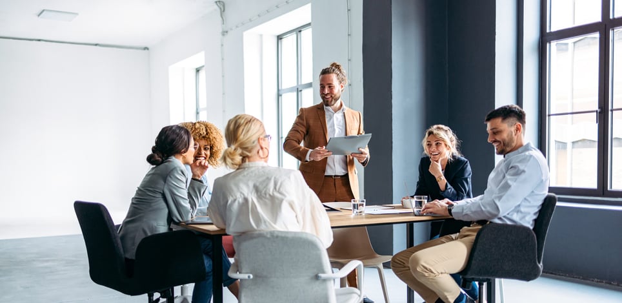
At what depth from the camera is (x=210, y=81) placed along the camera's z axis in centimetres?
886

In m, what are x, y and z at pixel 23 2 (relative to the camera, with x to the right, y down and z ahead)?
(-4.34, -2.25, 8.32)

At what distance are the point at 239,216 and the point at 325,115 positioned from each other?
1.77 metres

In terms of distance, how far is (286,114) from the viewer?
25.3 ft

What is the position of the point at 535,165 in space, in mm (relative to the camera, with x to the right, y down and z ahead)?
(1010, 61, 2473)

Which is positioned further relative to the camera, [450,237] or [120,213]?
[120,213]

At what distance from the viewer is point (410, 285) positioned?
273 cm

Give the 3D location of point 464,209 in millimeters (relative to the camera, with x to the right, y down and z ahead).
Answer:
(722, 274, 2596)

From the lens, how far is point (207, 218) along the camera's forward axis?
8.75 feet

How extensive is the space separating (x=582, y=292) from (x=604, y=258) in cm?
35

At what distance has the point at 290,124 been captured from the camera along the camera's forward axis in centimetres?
764

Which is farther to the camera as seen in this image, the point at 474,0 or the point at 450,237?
the point at 474,0

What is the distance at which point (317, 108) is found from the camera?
3.71m

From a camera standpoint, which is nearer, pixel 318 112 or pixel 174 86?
pixel 318 112

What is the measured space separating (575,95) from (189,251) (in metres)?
3.53

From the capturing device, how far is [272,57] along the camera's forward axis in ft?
25.7

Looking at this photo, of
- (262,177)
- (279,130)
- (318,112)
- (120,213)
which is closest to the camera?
(262,177)

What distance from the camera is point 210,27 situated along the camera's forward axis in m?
8.83

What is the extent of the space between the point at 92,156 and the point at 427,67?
8669 mm

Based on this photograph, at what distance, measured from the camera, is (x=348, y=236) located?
332 cm

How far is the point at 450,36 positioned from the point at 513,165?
2.84m

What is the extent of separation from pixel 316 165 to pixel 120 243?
146 cm

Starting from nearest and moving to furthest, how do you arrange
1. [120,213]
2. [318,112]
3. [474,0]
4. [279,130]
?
[318,112]
[474,0]
[279,130]
[120,213]
